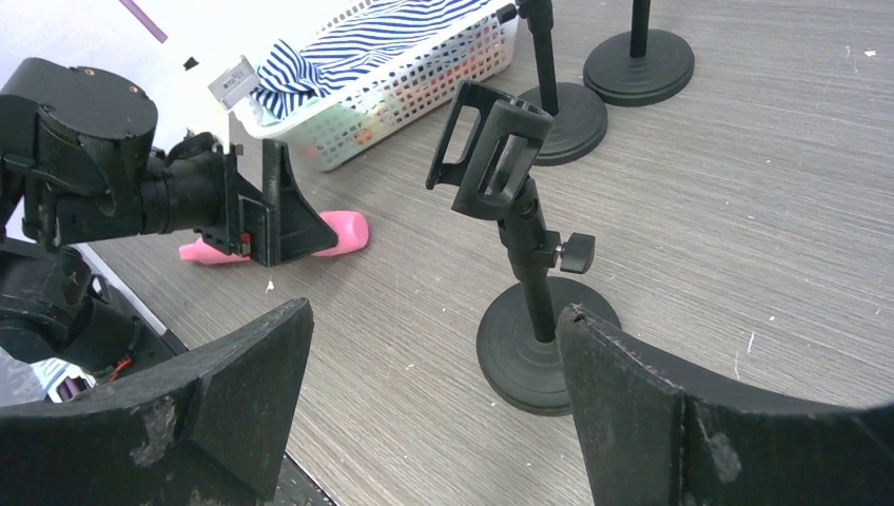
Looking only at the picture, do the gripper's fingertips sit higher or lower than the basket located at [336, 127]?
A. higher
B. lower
B
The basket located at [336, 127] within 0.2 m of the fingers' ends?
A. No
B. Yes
A
